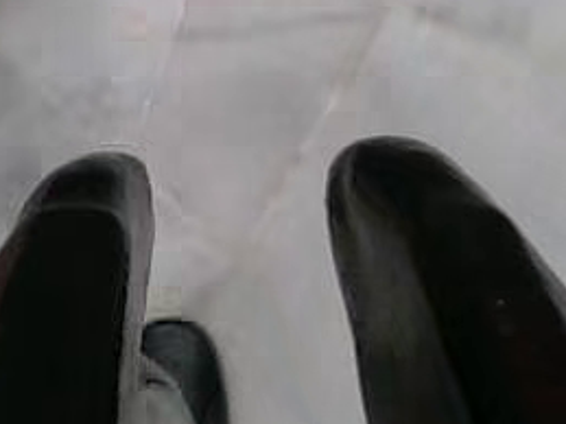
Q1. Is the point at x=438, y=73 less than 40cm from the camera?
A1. No

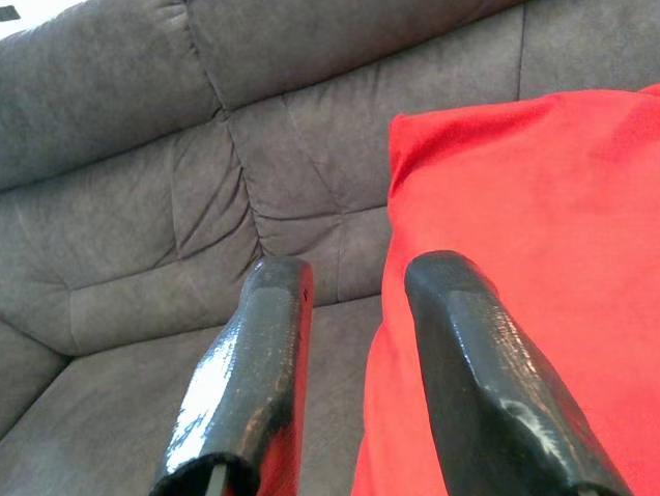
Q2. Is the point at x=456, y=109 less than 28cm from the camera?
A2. No

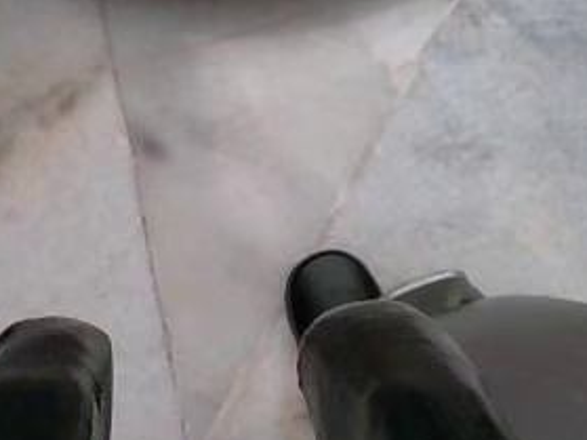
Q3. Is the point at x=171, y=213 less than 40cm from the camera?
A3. No

